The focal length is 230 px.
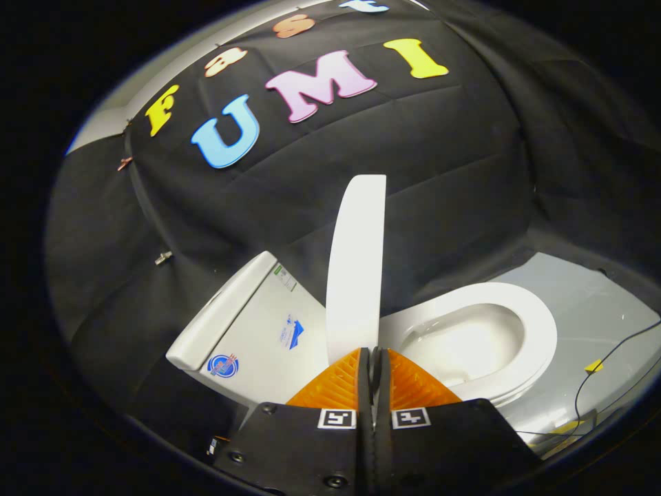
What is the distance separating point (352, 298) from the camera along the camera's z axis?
15.1 centimetres

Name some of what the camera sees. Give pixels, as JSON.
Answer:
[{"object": "thin black cable", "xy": [611, 352]}, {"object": "floor", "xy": [589, 310]}]

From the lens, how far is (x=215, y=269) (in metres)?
1.108

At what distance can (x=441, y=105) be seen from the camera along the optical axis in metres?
0.619

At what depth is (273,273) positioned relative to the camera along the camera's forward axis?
52.6 cm

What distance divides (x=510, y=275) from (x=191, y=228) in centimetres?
157.1

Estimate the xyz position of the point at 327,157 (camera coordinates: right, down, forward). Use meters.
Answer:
(-0.025, -0.380, 0.773)

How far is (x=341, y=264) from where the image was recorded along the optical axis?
16.0 cm

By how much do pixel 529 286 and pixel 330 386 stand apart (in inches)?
39.13

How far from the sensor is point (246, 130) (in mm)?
764

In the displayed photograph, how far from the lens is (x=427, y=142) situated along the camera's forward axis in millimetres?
696

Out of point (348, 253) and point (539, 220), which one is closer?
point (348, 253)

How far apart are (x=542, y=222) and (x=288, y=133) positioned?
123.8cm

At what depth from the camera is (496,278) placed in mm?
838

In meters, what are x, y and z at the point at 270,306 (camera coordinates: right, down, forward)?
(-0.131, 0.140, 0.456)

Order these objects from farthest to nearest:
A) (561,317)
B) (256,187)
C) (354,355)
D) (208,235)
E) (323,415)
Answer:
(208,235) > (256,187) > (561,317) > (354,355) > (323,415)

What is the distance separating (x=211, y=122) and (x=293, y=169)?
1.725 ft
